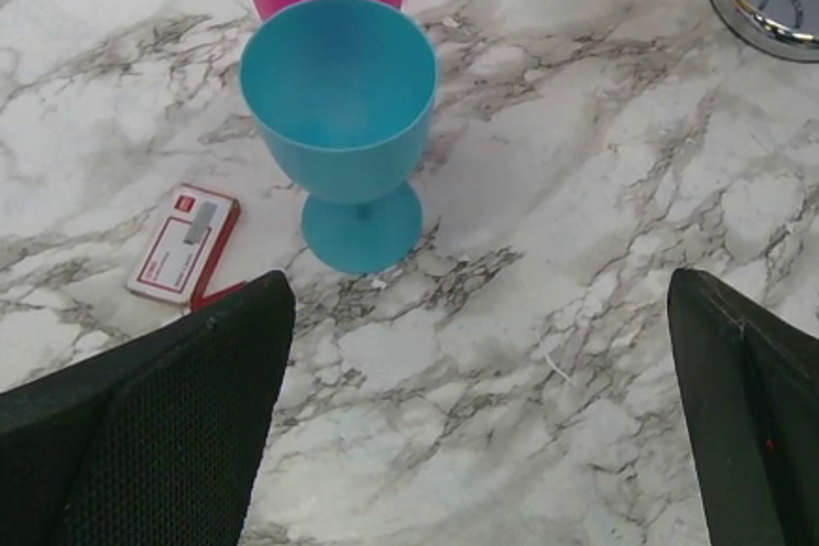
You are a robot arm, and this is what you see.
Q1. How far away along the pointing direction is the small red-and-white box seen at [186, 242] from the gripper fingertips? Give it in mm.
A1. 175

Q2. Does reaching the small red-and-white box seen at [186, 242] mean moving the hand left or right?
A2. left

